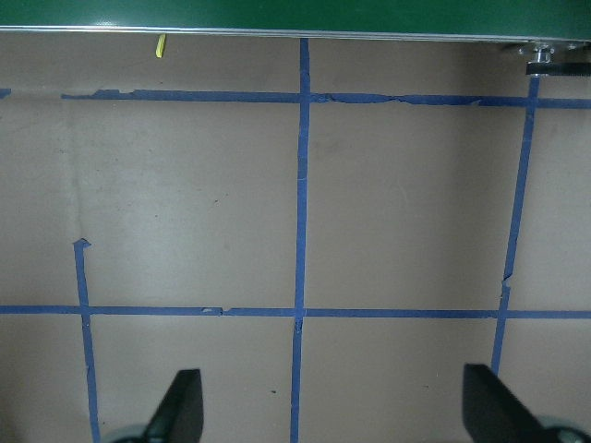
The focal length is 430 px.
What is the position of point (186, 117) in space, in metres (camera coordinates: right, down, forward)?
(-0.118, -0.108, 0.447)

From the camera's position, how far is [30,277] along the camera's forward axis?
48.3 cm

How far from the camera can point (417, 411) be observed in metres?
0.531

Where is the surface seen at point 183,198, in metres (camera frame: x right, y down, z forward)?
(-0.127, -0.024, 0.466)

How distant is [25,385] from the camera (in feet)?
1.689

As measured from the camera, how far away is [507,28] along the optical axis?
1.190ft

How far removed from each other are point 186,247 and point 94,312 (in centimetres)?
13.6

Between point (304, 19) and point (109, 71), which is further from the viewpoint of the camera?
point (109, 71)

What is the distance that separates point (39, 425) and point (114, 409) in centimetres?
9.9

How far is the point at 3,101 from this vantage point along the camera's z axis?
0.440 meters

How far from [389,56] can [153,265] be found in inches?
13.39

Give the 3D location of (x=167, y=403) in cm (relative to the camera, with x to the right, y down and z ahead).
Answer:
(-3.7, 5.2, 12.1)

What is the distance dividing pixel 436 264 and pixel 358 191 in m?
0.125

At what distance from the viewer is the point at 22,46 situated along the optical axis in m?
0.428

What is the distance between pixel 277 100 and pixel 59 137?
0.233m

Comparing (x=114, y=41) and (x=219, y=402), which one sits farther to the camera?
(x=219, y=402)

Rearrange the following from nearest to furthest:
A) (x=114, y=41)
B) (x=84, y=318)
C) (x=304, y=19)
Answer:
(x=304, y=19) → (x=114, y=41) → (x=84, y=318)

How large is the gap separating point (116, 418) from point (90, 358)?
0.086m

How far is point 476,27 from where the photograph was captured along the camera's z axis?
362mm

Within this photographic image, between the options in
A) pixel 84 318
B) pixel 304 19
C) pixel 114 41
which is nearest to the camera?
pixel 304 19

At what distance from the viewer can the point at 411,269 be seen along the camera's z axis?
0.489 m

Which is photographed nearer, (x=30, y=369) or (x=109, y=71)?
(x=109, y=71)

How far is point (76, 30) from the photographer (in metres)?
0.360
